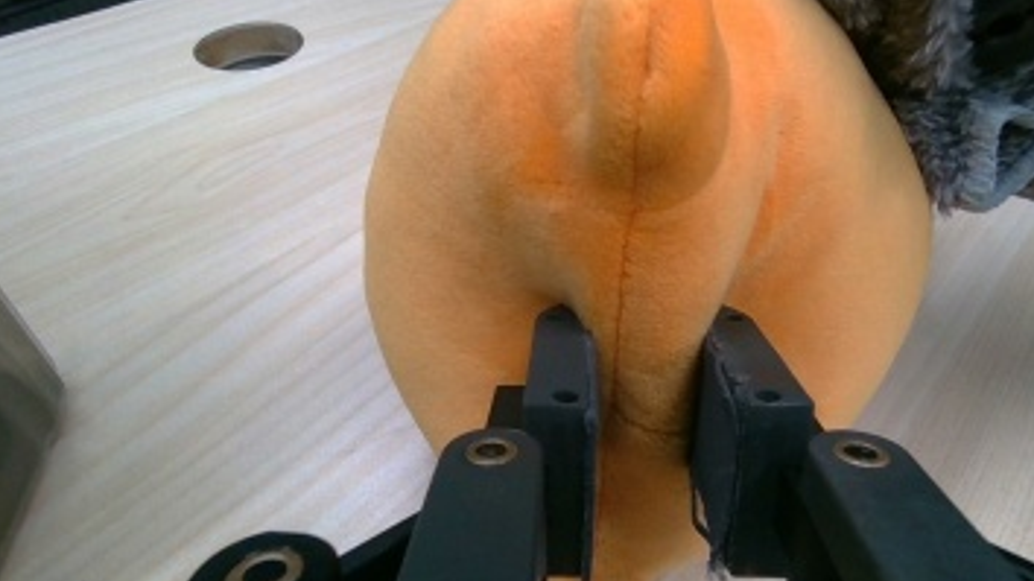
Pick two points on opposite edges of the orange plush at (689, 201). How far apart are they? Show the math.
Real size ≈ 9.6 cm
Opposite edges: (403, 396), (870, 80)
Size in the image = √((870 − 403)² + (396 − 80)²) = 564 px
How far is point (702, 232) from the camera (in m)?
0.081
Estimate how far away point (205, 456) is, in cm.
16.3
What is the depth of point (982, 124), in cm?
12.8
